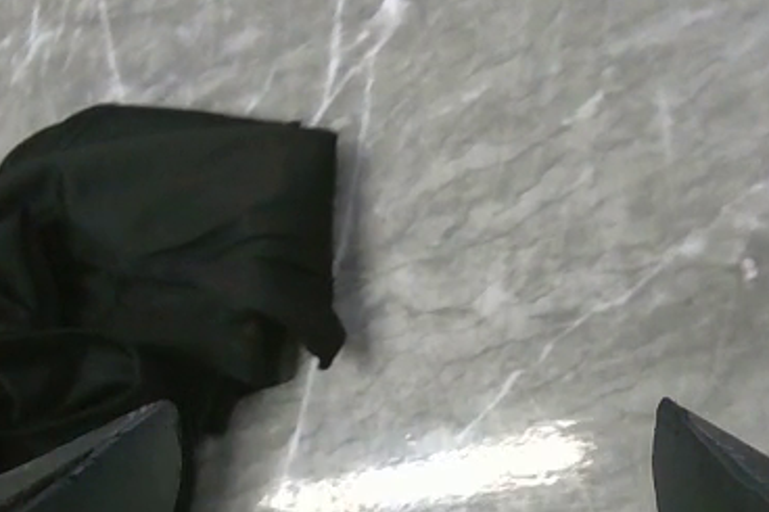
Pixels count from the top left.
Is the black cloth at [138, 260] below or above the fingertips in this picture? Above
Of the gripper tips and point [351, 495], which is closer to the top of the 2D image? The gripper tips
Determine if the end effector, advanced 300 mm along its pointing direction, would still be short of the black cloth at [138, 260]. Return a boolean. False
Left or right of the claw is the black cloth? Left
